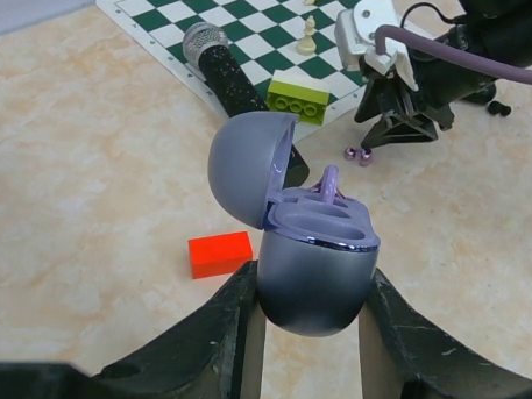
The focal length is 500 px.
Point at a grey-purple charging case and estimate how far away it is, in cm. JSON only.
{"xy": [317, 259], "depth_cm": 10.6}
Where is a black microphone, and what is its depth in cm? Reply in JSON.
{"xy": [210, 57], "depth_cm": 53.4}
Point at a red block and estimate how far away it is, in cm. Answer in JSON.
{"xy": [220, 254], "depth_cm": 41.0}
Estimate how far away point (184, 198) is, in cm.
46.9
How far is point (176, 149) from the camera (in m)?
0.503
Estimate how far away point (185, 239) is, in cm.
44.4
